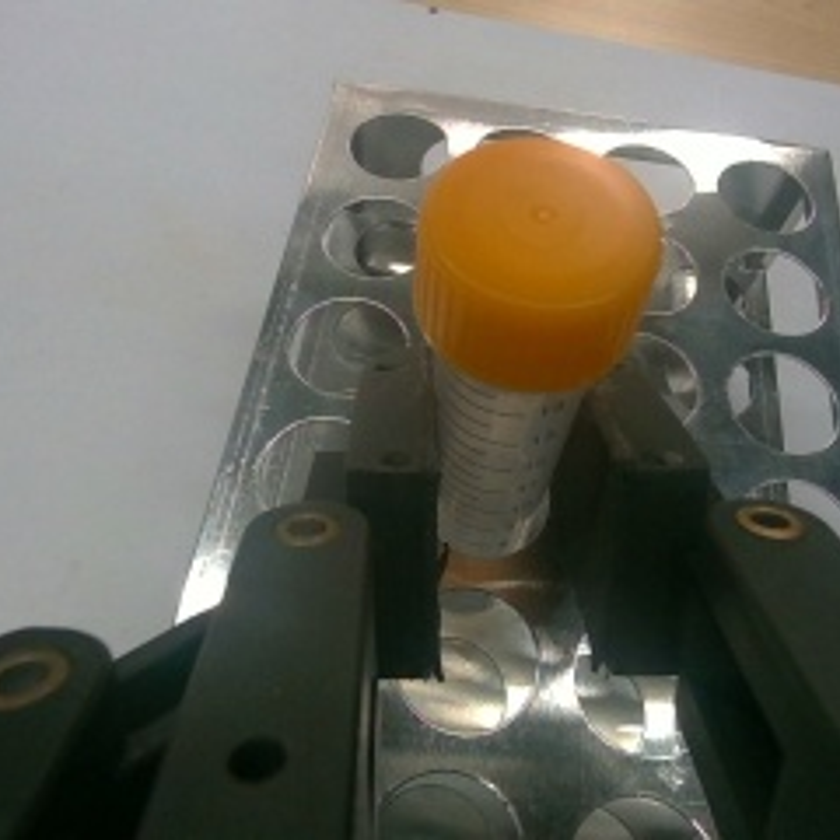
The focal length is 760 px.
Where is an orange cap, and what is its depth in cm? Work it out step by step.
Location: (540, 232)
Edges: (490, 384), (569, 148)
Size in pixels = √((569 - 490)² + (384 - 148)²) = 249 px
True size ≈ 2.1 cm
Distance = focal length · true size / size in pixels = 760 · 2.1 / 249 = 6.4 cm
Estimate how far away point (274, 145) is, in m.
0.244
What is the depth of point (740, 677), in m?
0.071
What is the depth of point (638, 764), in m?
0.096
